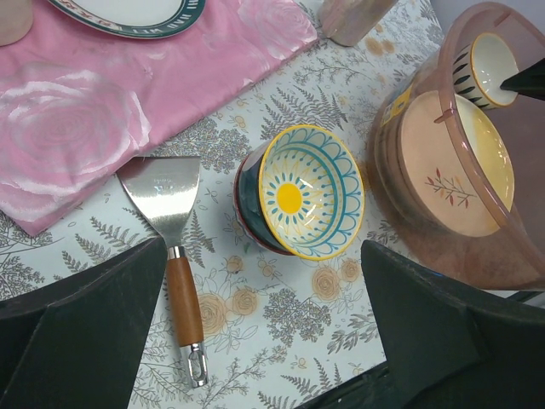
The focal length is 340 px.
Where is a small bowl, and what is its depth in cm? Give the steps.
Location: (485, 63)
Endpoints: (485, 32), (485, 108)
Size in the image = 108 − 32 = 76 px
True size ≈ 10.8 cm
Depth = focal length × true size / size in the image = 340 × 10.8 / 76 = 48.3 cm
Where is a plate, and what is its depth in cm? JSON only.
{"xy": [133, 19], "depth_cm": 37.2}
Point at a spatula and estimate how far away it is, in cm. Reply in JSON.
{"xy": [162, 185], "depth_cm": 33.8}
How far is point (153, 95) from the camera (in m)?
0.349
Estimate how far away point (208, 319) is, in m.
0.323
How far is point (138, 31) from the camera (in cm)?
36.0
